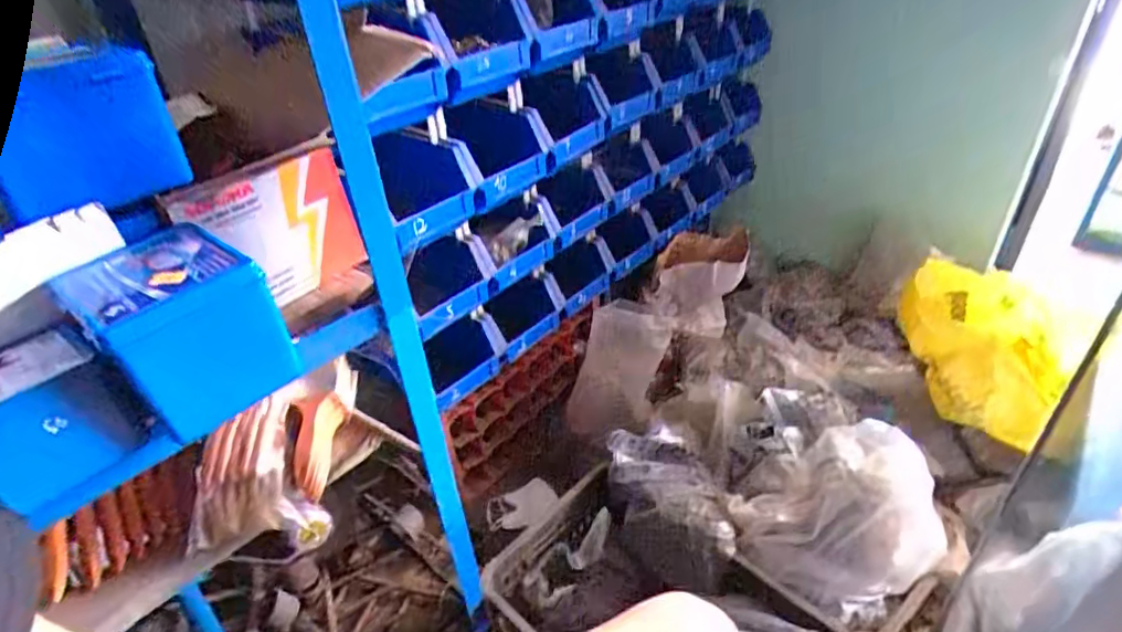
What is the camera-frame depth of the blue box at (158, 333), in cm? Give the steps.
Opposite edges: (133, 243), (239, 412)
Real span across the line of sight ≈ 13.4 cm
Apparent span = sqrt((239 - 133)^2 + (412 - 243)^2) = 199 px
Focal length ≈ 620 px
Distance from the camera = focal length * real span / apparent span = 620 * 13.4 / 199 = 41.7 cm
